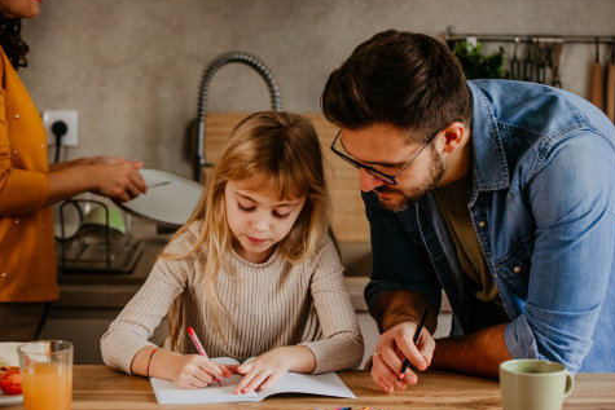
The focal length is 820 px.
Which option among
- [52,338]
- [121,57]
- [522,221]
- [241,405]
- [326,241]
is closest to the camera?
[241,405]

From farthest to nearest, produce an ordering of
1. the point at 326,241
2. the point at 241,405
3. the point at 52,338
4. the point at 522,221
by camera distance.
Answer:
the point at 52,338, the point at 326,241, the point at 522,221, the point at 241,405

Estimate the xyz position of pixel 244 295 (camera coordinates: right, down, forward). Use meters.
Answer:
(-0.12, 0.17, 1.55)

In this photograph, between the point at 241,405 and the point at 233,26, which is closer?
the point at 241,405

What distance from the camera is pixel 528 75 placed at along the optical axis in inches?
104

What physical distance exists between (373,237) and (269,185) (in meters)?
0.24

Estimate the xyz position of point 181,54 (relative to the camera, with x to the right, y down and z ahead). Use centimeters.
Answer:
(-40, -47, 260)

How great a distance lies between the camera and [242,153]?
148 centimetres

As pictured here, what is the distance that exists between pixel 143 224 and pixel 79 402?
163 centimetres

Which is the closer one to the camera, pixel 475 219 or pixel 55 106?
pixel 475 219

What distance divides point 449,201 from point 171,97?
137cm

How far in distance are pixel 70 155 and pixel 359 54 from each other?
1.59 meters

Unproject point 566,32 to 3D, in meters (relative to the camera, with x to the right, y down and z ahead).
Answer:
(0.82, -0.54, 2.65)

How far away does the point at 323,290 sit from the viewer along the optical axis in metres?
1.52

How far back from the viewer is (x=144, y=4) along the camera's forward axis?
8.46ft

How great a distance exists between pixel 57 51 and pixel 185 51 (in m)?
0.40

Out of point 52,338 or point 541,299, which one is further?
point 52,338

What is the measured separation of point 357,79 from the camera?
4.10 feet

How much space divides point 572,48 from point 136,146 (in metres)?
1.42

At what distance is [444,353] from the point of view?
1.31m

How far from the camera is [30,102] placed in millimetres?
1764

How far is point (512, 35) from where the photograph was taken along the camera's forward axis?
2635 millimetres

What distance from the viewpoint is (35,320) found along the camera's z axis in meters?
1.80
